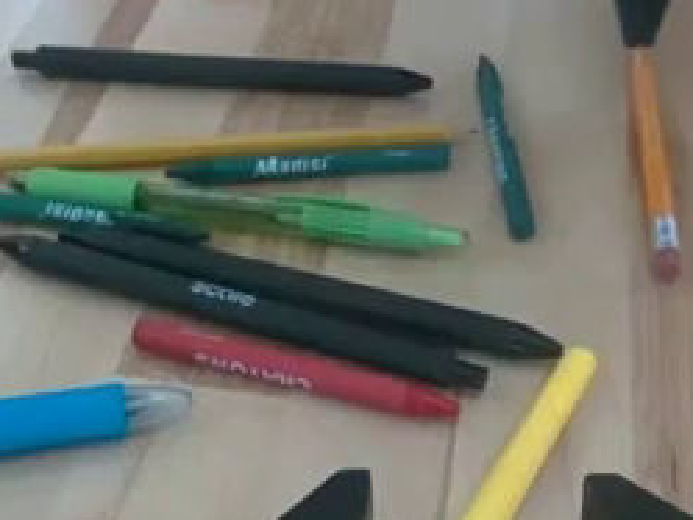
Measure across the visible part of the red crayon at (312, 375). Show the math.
Real size ≈ 8.8 cm
Edges: (135, 330), (459, 413)
Apparent size = √((459 − 135)² + (413 − 330)²) = 334 px
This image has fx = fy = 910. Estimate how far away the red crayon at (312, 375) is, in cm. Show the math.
Distance from the camera = focal length × real size / apparent size = 910 × 8.8 / 334 = 24.0 cm
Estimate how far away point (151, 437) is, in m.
0.225
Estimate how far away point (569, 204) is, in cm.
28.1
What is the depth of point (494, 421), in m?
0.230
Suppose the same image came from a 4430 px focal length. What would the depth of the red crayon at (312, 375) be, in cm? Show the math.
Distance from the camera = focal length × real size / apparent size = 4430 × 8.8 / 334 = 116.7 cm
